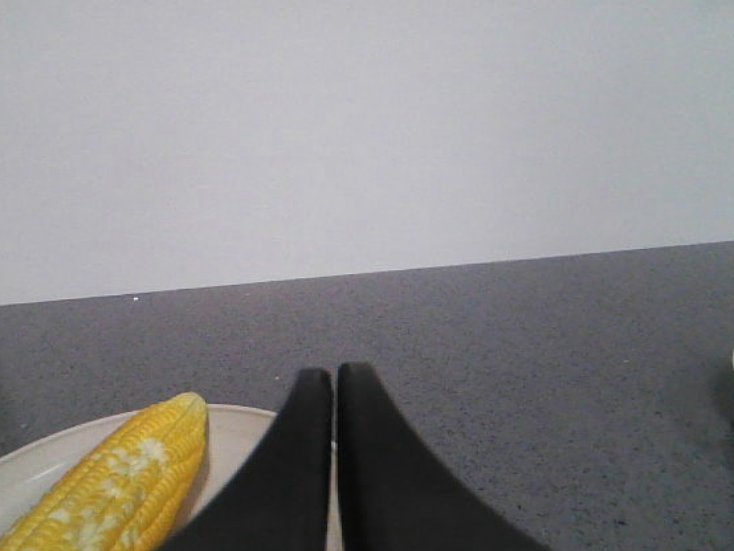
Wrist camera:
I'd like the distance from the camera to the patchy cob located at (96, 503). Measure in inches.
10in

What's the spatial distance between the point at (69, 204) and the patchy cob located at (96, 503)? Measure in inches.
17in

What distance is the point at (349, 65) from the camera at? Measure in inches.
24in

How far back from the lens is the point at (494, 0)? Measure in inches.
24in

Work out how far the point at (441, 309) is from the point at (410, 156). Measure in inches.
7in

